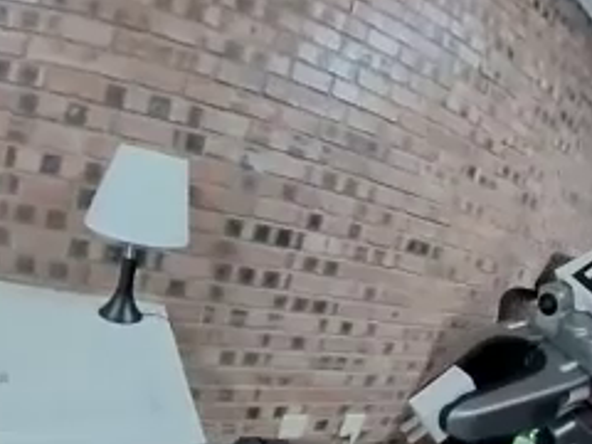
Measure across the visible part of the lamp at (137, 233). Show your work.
Real size ≈ 17.1 cm
Edges: (94, 233), (186, 233)
Size in the image = 186 - 94 = 92 px
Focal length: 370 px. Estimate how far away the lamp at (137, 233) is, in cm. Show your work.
Depth = focal length · real size / size in the image = 370 · 17.1 / 92 = 68.8 cm
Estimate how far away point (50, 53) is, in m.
0.680
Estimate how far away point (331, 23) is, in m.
0.860
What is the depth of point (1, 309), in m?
0.647
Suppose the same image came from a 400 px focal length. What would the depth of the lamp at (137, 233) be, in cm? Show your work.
Depth = focal length · real size / size in the image = 400 · 17.1 / 92 = 74.3 cm
